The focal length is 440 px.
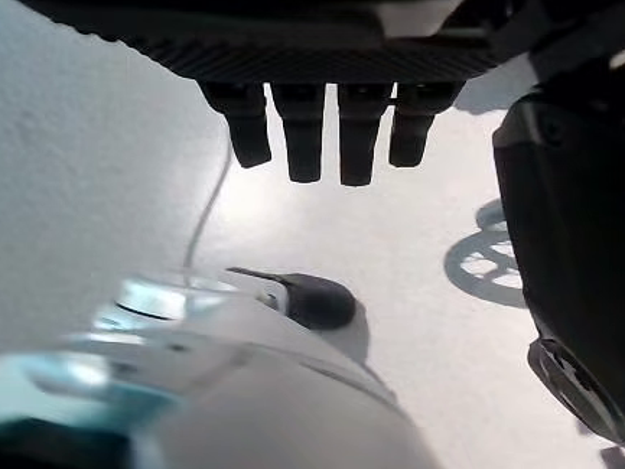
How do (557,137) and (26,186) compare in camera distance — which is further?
(26,186)

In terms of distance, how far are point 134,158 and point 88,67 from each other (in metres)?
0.132

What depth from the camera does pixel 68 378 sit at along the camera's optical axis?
6.32 inches

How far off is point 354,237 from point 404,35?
0.512 metres

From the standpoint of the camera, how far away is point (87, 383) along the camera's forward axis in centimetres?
15.7

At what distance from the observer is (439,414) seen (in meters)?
0.564

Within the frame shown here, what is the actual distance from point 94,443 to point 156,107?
51.5cm

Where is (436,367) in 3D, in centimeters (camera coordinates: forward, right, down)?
(56.4, 16.5, 17.5)

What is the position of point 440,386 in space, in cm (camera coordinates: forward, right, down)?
(56.4, 17.0, 20.0)

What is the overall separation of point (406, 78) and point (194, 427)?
0.443ft

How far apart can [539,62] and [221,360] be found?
225 millimetres

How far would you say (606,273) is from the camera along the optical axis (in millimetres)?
60

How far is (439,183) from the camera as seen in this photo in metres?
0.564

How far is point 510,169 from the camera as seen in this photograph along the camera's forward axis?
0.249ft

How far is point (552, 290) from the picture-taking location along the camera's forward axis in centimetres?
7.0

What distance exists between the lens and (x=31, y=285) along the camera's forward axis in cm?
57.2

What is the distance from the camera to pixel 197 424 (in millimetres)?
156

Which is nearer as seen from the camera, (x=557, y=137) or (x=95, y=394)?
(x=557, y=137)

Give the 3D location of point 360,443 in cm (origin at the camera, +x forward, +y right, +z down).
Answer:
(23.5, 2.6, 11.4)

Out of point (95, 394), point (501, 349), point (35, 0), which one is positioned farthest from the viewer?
point (501, 349)

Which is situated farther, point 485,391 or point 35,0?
point 485,391

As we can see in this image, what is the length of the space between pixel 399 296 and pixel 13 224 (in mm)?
501

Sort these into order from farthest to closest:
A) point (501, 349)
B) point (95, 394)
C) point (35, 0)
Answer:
point (501, 349)
point (95, 394)
point (35, 0)
